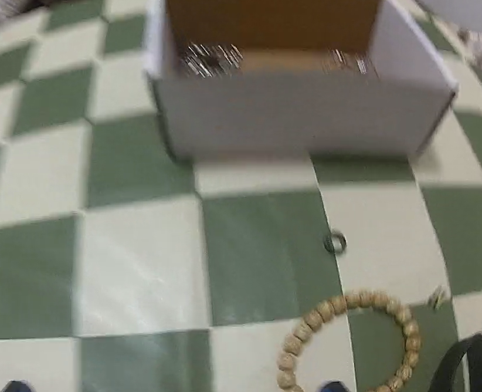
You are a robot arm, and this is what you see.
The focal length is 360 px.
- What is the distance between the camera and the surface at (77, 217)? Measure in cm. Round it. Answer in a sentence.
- The surface at (77, 217) sits 21 centimetres from the camera.
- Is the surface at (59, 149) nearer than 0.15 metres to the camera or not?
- no
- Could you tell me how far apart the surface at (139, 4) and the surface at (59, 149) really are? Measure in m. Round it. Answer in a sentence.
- The 3D distance between the surface at (139, 4) and the surface at (59, 149) comes to 0.21 metres.
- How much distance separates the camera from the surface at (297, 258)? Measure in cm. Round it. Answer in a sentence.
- The z-distance from the camera to the surface at (297, 258) is 20 centimetres.
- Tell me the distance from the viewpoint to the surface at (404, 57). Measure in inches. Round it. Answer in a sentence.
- Looking through the camera, the surface at (404, 57) is about 9 inches away.
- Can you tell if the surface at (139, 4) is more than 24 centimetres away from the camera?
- yes
